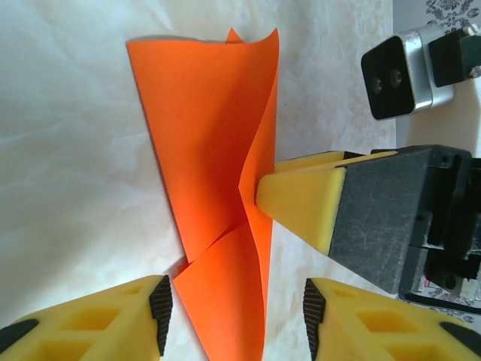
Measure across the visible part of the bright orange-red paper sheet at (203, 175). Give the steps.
Real size ≈ 15.2 cm
Edge pixels: (203, 42), (203, 346)
Apparent size = 346 − 42 = 304 px
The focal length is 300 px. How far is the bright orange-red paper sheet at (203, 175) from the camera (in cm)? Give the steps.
Distance from the camera = focal length × real size / apparent size = 300 × 15.2 / 304 = 15.0 cm
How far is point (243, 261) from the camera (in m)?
0.157
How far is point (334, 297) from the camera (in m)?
0.075
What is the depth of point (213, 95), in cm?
14.7
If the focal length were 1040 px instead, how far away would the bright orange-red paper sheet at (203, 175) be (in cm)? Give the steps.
Distance from the camera = focal length × real size / apparent size = 1040 × 15.2 / 304 = 52.0 cm
